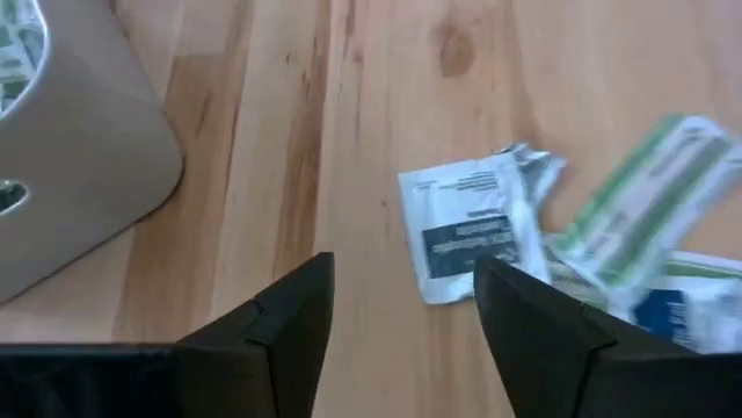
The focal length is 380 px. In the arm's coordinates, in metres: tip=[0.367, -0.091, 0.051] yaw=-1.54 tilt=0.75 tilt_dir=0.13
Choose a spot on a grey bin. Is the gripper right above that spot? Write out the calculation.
Grey bin: pixel (70, 174)
Where the gripper would land: (409, 304)
Offset right in the picture ≈ -0.117 m
Offset up in the picture ≈ 0.038 m
Picture right, in the arm's axes = (cos(yaw), sin(yaw)) = (cos(-1.54), sin(-1.54)) = (0.031, -1.000)
Picture up, in the arm's axes = (-sin(yaw), cos(yaw)) = (1.000, 0.031)
Move = offset right × picture right + offset up × picture up = -0.117 × (0.031, -1.000) + 0.038 × (1.000, 0.031) = (0.034, 0.118) m
New position = tip + move = (0.367, -0.091) + (0.034, 0.118) = (0.401, 0.027) m
Length of the move = √(0.034² + 0.118²) = 0.123 m
Lined up (within 0.02 m)? 0.123 ≥ 0.02, so no
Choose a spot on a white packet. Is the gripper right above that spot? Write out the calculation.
White packet: pixel (465, 232)
Where the gripper would land: (409, 304)
Offset right in the picture ≈ 0.024 m
Offset up in the picture ≈ 0.028 m
Picture right, in the arm's axes = (cos(yaw), sin(yaw)) = (cos(-1.54), sin(-1.54)) = (0.031, -1.000)
Picture up, in the arm's axes = (-sin(yaw), cos(yaw)) = (1.000, 0.031)
Move = offset right × picture right + offset up × picture up = 0.024 × (0.031, -1.000) + 0.028 × (1.000, 0.031) = (0.029, -0.023) m
New position = tip + move = (0.367, -0.091) + (0.029, -0.023) = (0.396, -0.114) m
Length of the move = √(0.029² + (-0.023)²) = 0.037 m
Lined up (within 0.02 m)? 0.037 ≥ 0.02, so no
